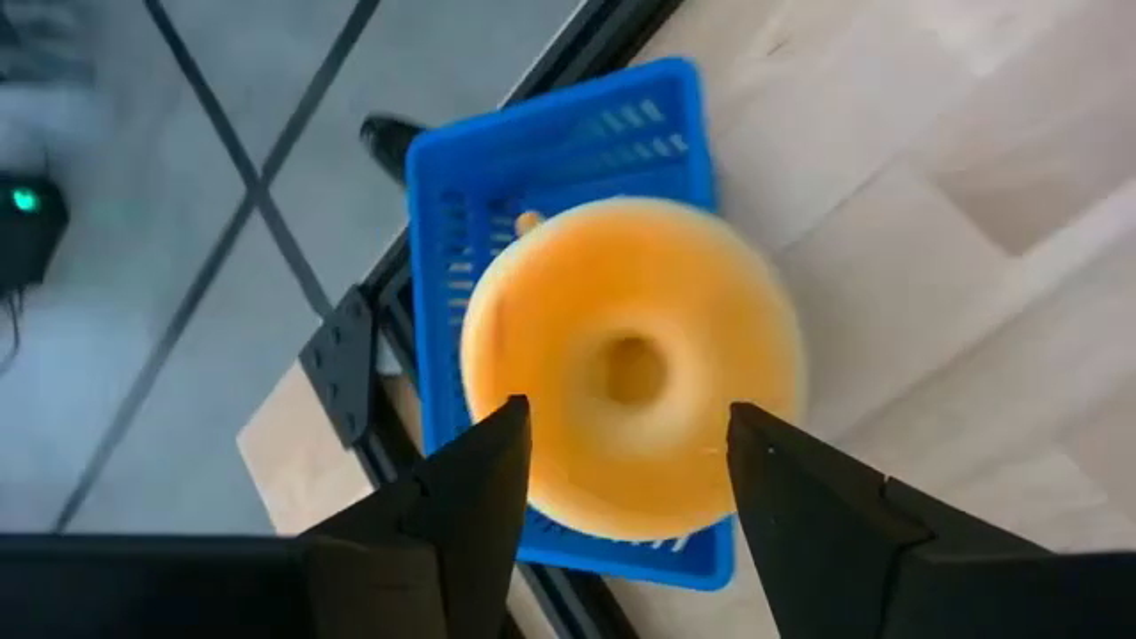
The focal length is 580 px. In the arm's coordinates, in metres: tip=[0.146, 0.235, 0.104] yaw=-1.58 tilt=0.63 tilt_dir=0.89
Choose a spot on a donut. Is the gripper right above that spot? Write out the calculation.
Donut: at (629, 325)
Spot straight below the gripper: (676, 409)
Offset right in the image ≈ -0.010 m
Offset up in the image ≈ 0.020 m
Image right, in the arm's axes = (cos(yaw), sin(yaw)) = (cos(-1.58), sin(-1.58)) = (-0.009, -1.000)
Image up, in the arm's axes = (-sin(yaw), cos(yaw)) = (1.000, -0.009)
Move = offset right × image right + offset up × image up = -0.010 × (-0.009, -1.000) + 0.020 × (1.000, -0.009) = (0.020, 0.010) m
Target = tip + move = (0.146, 0.235) + (0.020, 0.010) = (0.166, 0.245) m
Length of the move = √(0.020² + 0.010²) = 0.022 m
Lined up (within 0.02 m)? 0.022 ≥ 0.02, so no
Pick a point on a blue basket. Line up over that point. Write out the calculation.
Blue basket: at (600, 141)
Spot straight below the gripper: (676, 409)
Offset right in the image ≈ -0.046 m
Offset up in the image ≈ 0.086 m
Image right, in the arm's axes = (cos(yaw), sin(yaw)) = (cos(-1.58), sin(-1.58)) = (-0.009, -1.000)
Image up, in the arm's axes = (-sin(yaw), cos(yaw)) = (1.000, -0.009)
Move = offset right × image right + offset up × image up = -0.046 × (-0.009, -1.000) + 0.086 × (1.000, -0.009) = (0.086, 0.045) m
Target = tip + move = (0.146, 0.235) + (0.086, 0.045) = (0.232, 0.280) m
Length of the move = √(0.086² + 0.045²) = 0.097 m
Already lined up (within 0.02 m)? 0.097 ≥ 0.02, so no
